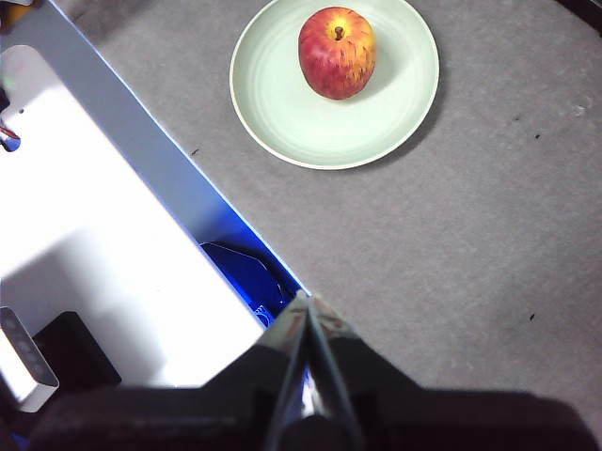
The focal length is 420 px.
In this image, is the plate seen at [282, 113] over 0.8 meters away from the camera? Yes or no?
No.
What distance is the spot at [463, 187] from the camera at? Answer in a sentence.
The depth is 0.397 meters.
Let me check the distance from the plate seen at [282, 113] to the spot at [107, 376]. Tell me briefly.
Around 0.294 meters.
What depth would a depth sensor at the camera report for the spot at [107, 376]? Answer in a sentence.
The camera is 0.376 meters from the spot at [107, 376].
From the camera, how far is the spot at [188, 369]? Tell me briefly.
Close to 0.381 meters.
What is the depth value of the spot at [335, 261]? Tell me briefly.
About 0.394 meters from the camera.
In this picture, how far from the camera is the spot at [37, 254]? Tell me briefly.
Somewhere near 0.420 meters.
